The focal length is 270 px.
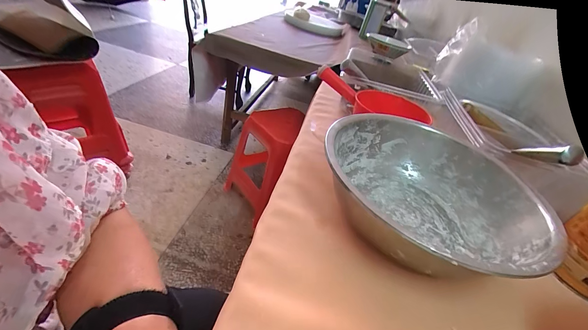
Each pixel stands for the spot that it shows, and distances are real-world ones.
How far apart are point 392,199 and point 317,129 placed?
259mm

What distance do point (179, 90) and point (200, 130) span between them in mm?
552

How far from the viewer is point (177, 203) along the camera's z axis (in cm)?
131.1

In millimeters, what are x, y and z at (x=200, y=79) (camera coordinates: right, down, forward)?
(-441, -402, 1261)

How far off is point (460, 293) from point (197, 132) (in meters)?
1.634

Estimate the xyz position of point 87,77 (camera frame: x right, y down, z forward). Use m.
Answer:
(-0.778, -0.330, 1.008)

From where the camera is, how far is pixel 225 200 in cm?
135.5

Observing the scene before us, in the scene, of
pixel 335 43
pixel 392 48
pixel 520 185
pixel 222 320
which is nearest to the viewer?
pixel 222 320

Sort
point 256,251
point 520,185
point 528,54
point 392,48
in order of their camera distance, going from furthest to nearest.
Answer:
point 392,48, point 528,54, point 520,185, point 256,251

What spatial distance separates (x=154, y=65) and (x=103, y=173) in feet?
7.925

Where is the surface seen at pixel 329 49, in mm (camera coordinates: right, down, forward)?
(193, -635, 1477)

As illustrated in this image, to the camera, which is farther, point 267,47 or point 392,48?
point 267,47

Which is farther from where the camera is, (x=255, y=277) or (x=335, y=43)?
(x=335, y=43)

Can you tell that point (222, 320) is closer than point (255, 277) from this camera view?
Yes

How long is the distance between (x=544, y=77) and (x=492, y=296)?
80.5 centimetres

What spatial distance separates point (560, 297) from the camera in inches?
15.49

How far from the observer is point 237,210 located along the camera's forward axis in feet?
4.342

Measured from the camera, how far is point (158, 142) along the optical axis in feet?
5.085

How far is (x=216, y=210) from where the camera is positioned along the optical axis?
4.289 ft

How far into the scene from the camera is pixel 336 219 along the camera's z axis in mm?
424

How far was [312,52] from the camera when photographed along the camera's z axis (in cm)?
143.8

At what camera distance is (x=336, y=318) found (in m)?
0.293

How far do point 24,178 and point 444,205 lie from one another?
0.583m
